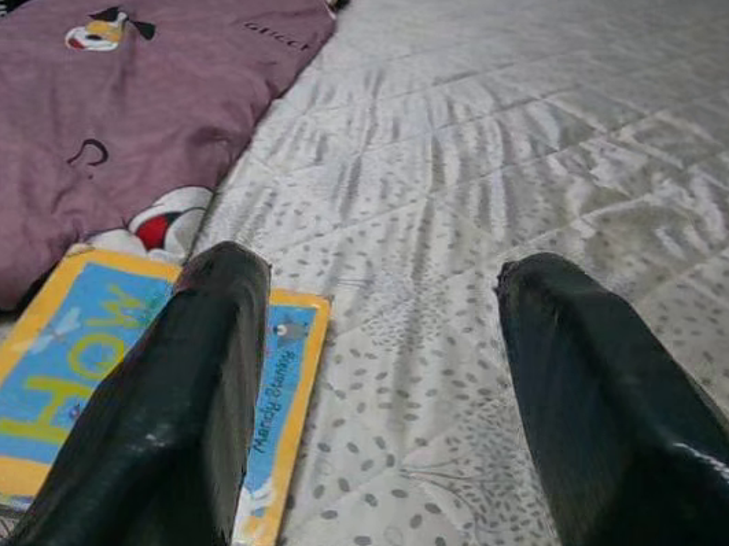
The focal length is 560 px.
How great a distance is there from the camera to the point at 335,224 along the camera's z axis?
1.531 feet

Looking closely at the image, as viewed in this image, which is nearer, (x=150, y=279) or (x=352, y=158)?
(x=150, y=279)

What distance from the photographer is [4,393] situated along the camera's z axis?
0.986ft

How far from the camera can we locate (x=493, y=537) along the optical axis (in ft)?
0.948

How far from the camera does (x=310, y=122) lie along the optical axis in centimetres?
59.4

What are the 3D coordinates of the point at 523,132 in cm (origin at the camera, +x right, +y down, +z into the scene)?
(17.8, -15.8, 62.6)

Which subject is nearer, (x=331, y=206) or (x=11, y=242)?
(x=11, y=242)

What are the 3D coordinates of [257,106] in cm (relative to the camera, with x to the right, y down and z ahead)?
(-11.4, -17.7, 58.1)

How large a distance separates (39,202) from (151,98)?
0.689 ft

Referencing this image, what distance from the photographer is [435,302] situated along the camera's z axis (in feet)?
1.340

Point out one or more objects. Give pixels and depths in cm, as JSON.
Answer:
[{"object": "book", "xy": [47, 382], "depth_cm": 30.9}]

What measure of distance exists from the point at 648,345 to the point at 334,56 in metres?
0.737

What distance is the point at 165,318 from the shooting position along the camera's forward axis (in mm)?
70

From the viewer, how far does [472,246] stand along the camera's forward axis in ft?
1.516

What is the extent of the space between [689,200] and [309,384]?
436 millimetres

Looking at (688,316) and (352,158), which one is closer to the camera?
(688,316)

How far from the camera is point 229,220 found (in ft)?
1.498

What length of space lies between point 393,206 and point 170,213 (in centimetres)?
18.9
